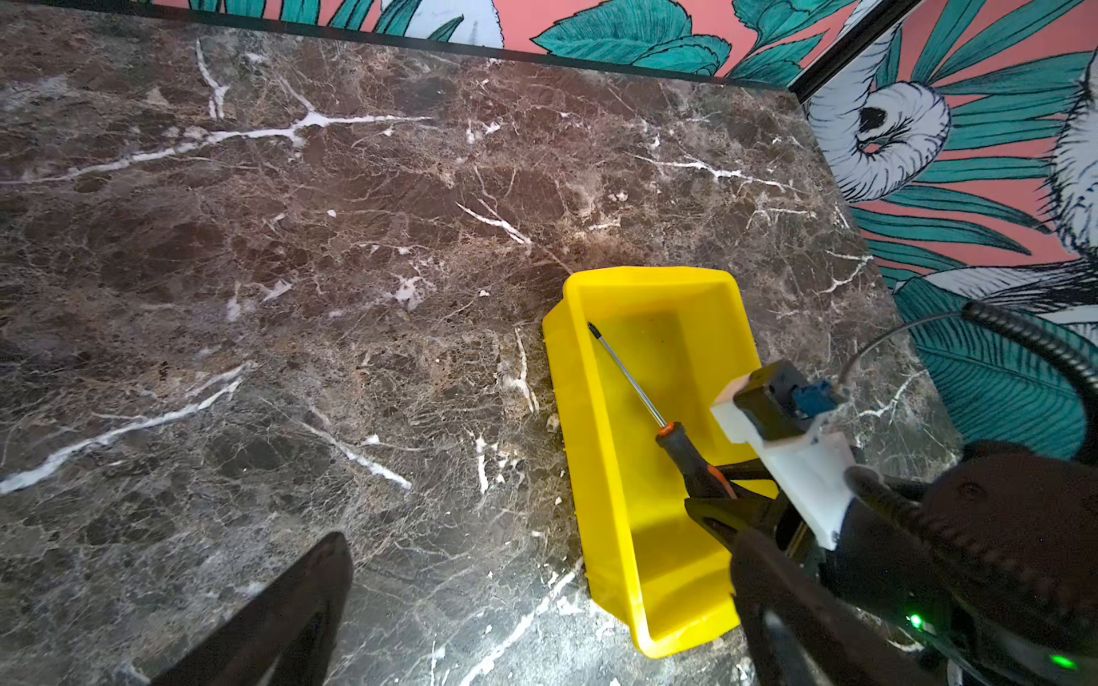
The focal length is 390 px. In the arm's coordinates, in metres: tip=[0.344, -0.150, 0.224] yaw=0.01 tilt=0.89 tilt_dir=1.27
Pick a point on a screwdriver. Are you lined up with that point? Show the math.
Screwdriver: pixel (707, 484)
Going straight down, the gripper lands at: (429, 514)
Offset right in the image ≈ 0.193 m
Offset up in the image ≈ 0.019 m
Image right, in the arm's axes = (cos(yaw), sin(yaw)) = (cos(0.01), sin(0.01)) = (1.000, 0.010)
Image up, in the arm's axes = (-sin(yaw), cos(yaw)) = (-0.010, 1.000)
Move = offset right × image right + offset up × image up = 0.193 × (1.000, 0.010) + 0.019 × (-0.010, 1.000) = (0.193, 0.021) m
New position = tip + move = (0.344, -0.150) + (0.193, 0.021) = (0.537, -0.129) m
Length of the move = √(0.193² + 0.021²) = 0.194 m
Lined up (within 0.02 m)? 0.194 ≥ 0.02, so no
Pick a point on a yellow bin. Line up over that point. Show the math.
Yellow bin: pixel (669, 318)
Going straight down, the gripper lands at: (429, 514)
Offset right in the image ≈ 0.228 m
Offset up in the image ≈ 0.175 m
Image right, in the arm's axes = (cos(yaw), sin(yaw)) = (cos(0.01), sin(0.01)) = (1.000, 0.010)
Image up, in the arm's axes = (-sin(yaw), cos(yaw)) = (-0.010, 1.000)
Move = offset right × image right + offset up × image up = 0.228 × (1.000, 0.010) + 0.175 × (-0.010, 1.000) = (0.226, 0.177) m
New position = tip + move = (0.344, -0.150) + (0.226, 0.177) = (0.570, 0.027) m
Length of the move = √(0.226² + 0.177²) = 0.287 m
Lined up before moving (within 0.02 m)? 0.287 ≥ 0.02, so no
